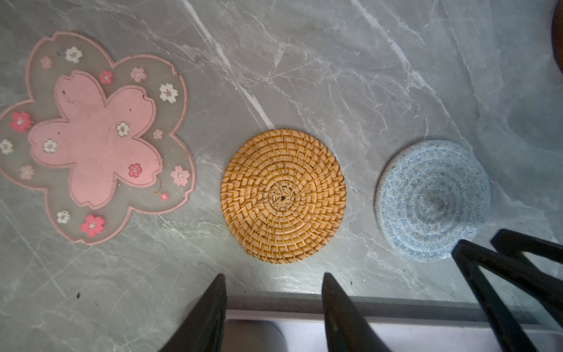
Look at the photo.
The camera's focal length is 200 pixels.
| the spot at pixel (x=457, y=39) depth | 0.18 m |
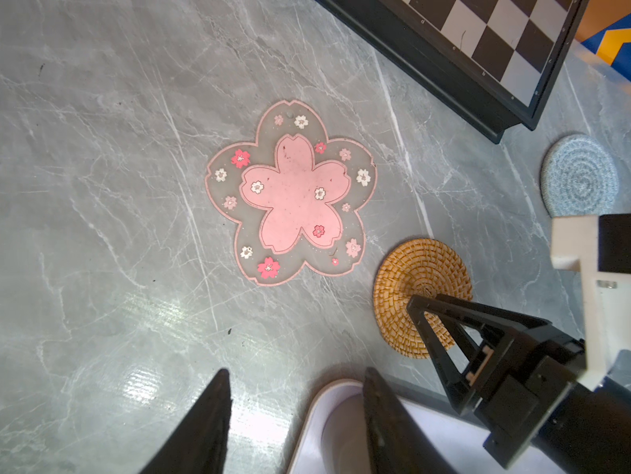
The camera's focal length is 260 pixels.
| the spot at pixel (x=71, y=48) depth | 0.19 m |
